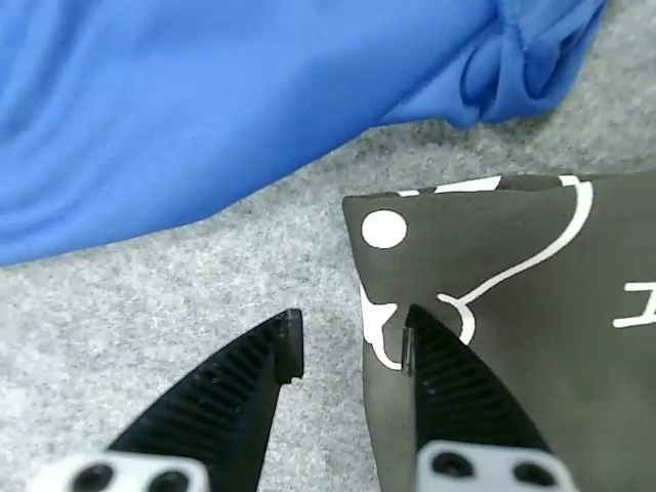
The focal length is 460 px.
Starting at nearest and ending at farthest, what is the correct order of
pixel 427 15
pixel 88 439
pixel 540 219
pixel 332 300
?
pixel 427 15 < pixel 540 219 < pixel 332 300 < pixel 88 439

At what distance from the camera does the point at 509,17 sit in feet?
0.324

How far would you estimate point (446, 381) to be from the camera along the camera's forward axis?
99 mm

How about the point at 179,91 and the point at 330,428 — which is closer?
the point at 179,91

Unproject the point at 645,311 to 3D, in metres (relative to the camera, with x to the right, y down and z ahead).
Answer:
(0.098, 0.021, 0.139)

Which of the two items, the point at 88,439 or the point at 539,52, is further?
the point at 88,439

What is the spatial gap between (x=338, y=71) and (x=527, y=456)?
82 mm

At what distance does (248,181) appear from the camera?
4.61 inches

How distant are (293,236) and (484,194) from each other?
5.7 centimetres

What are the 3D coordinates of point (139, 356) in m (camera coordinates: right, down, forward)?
(-0.060, 0.039, 0.160)

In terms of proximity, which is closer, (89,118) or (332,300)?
(89,118)

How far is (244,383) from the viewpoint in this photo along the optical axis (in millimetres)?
99

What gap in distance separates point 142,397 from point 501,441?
0.420 feet

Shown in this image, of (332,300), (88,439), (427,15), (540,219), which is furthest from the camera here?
(88,439)

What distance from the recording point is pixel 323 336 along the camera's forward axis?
15.7cm

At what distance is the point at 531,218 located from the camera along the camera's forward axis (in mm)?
130

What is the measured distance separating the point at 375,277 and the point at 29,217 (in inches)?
3.84

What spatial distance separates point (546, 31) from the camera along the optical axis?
0.099 metres

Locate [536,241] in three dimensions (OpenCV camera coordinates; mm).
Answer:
(62, 0, 131)

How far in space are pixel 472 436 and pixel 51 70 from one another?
0.121 m

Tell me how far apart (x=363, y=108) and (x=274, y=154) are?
0.024 metres

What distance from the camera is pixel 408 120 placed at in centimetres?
11.6

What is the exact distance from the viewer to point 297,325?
124 millimetres
